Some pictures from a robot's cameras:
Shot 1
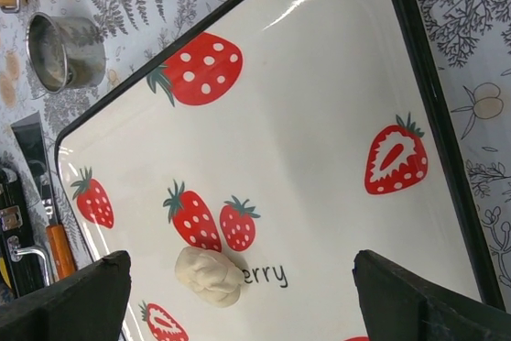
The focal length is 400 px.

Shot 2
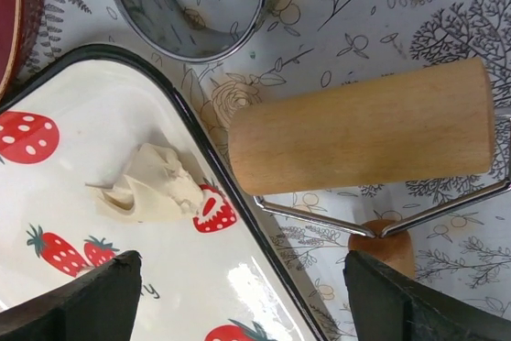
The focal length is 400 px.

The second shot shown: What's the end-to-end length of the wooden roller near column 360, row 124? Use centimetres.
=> 9.3 cm
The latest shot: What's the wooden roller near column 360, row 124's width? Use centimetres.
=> 3.7 cm
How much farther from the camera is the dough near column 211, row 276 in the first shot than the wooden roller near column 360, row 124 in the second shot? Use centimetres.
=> 13.7 cm
